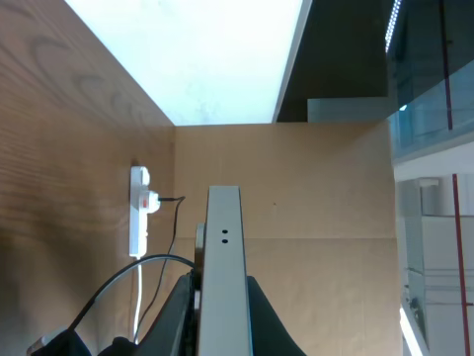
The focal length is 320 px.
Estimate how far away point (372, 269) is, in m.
1.060
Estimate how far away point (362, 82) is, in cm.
105.7
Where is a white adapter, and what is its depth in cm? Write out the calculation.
Location: (144, 198)
Opposite edges: (129, 212), (154, 212)
Apparent size = 154 − 129 = 25 px
Physical size ≈ 5.7 cm
Distance from the camera = focal length × physical size / apparent size = 320 × 5.7 / 25 = 73.0 cm
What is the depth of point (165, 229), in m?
1.056
